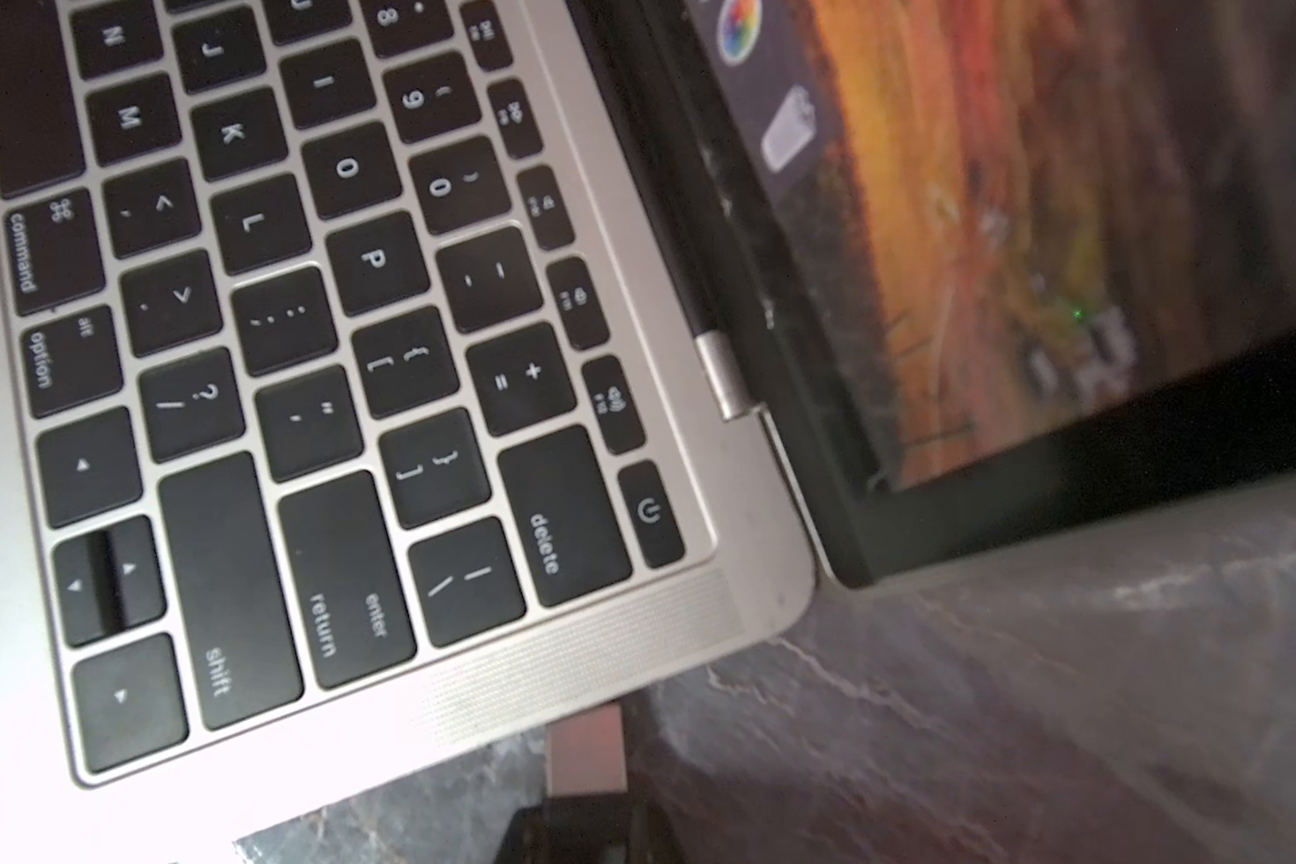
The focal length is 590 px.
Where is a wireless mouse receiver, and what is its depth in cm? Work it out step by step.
Location: (585, 760)
Edge pixels: (547, 753), (624, 747)
Span in pixels = √((624 - 547)² + (753 - 747)²) = 77 px
Real span ≈ 1.2 cm
Depth = focal length × real span / span in pixels = 590 × 1.2 / 77 = 9.2 cm
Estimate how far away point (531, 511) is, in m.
0.101
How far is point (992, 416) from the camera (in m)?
0.069
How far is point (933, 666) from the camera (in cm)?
10.5
